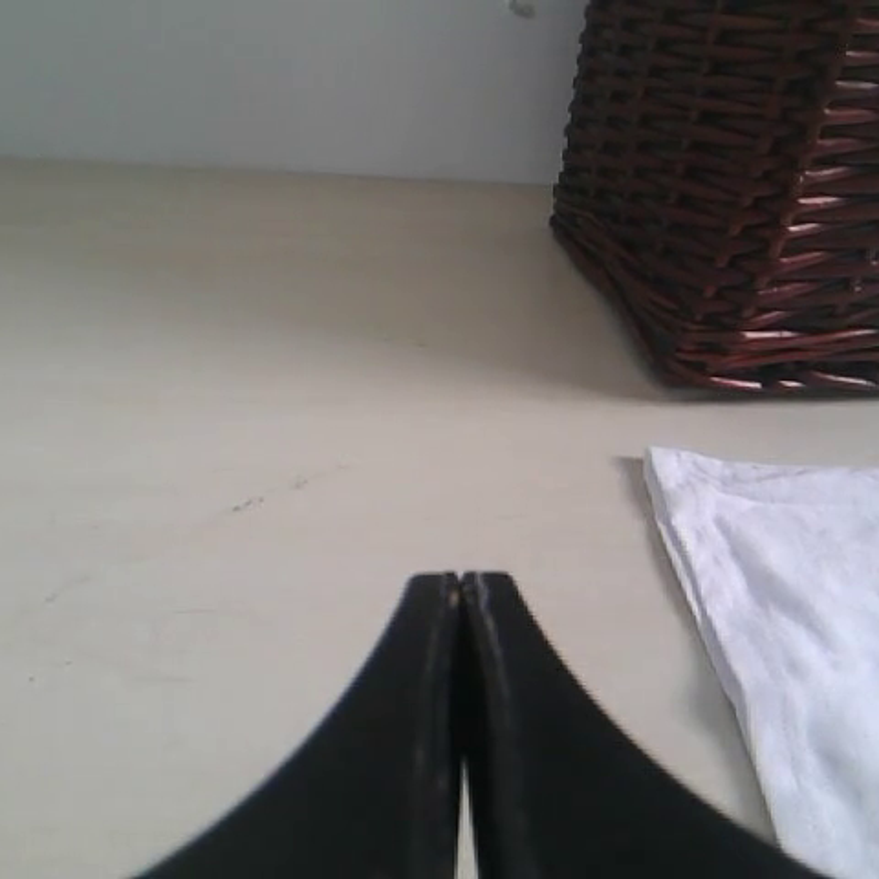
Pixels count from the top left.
- the shirt at (x=876, y=623) horizontal offset from tool tip (centimetres): right by 16
- forward gap from the jaw tips along the gripper's pointing direction to the shirt at (x=876, y=623) (centimetres): 20
